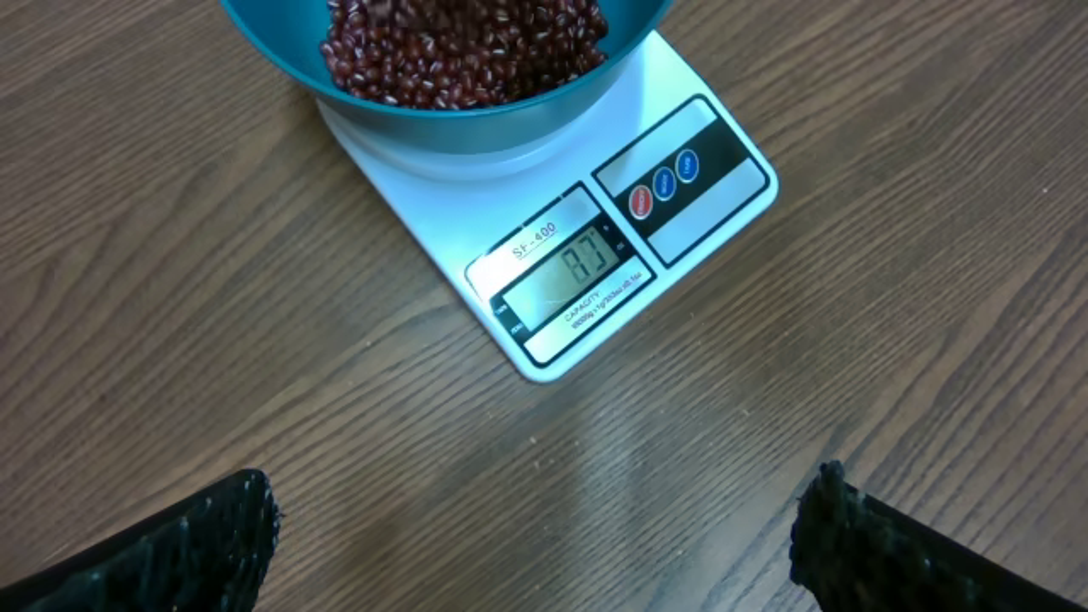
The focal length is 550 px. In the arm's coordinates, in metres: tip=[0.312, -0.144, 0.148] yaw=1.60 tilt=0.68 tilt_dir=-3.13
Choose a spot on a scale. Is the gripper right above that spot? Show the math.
Scale: pixel (444, 203)
Going straight down, the gripper lands at: (538, 458)
Offset right in the image ≈ -0.043 m
Offset up in the image ≈ 0.110 m
Image right, in the arm's axes = (cos(yaw), sin(yaw)) = (cos(1.60), sin(1.60)) = (-0.029, 1.000)
Image up, in the arm's axes = (-sin(yaw), cos(yaw)) = (-1.000, -0.029)
Move = offset right * image right + offset up * image up = -0.043 * (-0.029, 1.000) + 0.110 * (-1.000, -0.029) = (-0.109, -0.046) m
Goal = tip + move = (0.312, -0.144) + (-0.109, -0.046) = (0.203, -0.190) m
Length of the move = sqrt((-0.109)^2 + (-0.046)^2) = 0.118 m
Lined up (within 0.02 m)? 0.118 >= 0.02, so no
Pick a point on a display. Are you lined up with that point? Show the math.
Display: pixel (572, 277)
Going straight down, the gripper lands at: (538, 458)
Offset right in the image ≈ 0.014 m
Offset up in the image ≈ 0.079 m
Image right, in the arm's axes = (cos(yaw), sin(yaw)) = (cos(1.60), sin(1.60)) = (-0.029, 1.000)
Image up, in the arm's axes = (-sin(yaw), cos(yaw)) = (-1.000, -0.029)
Move = offset right * image right + offset up * image up = 0.014 * (-0.029, 1.000) + 0.079 * (-1.000, -0.029) = (-0.079, 0.012) m
Goal = tip + move = (0.312, -0.144) + (-0.079, 0.012) = (0.233, -0.132) m
Length of the move = sqrt((-0.079)^2 + 0.012^2) = 0.080 m
Lined up (within 0.02 m)? 0.080 >= 0.02, so no
